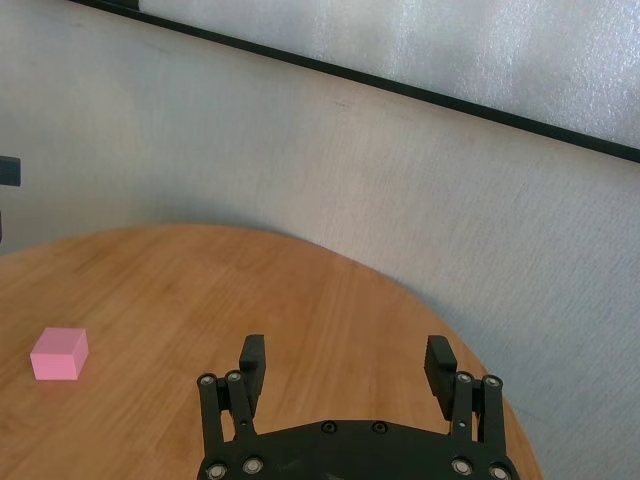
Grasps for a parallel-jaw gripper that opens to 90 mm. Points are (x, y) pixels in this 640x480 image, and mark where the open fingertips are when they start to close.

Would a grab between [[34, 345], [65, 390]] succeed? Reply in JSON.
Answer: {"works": true}

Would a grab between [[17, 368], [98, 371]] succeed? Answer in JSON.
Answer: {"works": true}

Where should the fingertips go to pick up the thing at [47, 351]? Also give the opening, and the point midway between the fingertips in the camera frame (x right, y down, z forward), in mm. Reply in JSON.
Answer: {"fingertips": [[27, 360], [97, 361]], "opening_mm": 53, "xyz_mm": [-218, 101, 332]}

